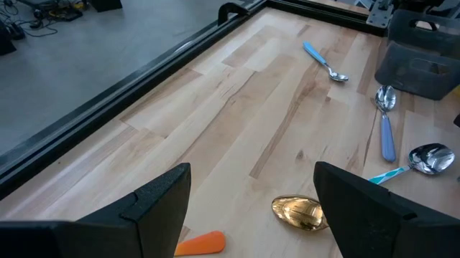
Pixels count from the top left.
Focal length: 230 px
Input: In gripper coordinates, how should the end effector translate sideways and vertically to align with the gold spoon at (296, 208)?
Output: 2.6 inches right, then 4.8 inches down
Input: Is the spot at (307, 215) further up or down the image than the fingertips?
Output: down
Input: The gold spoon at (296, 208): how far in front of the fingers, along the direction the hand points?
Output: 5.1 inches
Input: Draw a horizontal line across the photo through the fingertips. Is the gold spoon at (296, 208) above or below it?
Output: below
